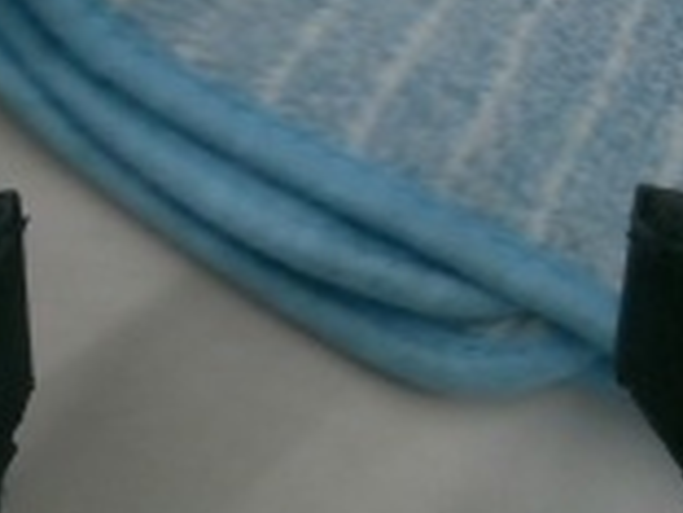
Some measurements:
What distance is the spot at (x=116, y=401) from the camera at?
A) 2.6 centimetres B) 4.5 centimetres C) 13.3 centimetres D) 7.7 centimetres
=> C
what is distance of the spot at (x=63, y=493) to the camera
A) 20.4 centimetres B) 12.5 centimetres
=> B
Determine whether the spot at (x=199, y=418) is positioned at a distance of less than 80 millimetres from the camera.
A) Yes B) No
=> B
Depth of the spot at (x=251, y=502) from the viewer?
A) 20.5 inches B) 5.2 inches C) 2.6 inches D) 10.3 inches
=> B
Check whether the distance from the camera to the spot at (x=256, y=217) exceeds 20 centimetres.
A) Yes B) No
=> B
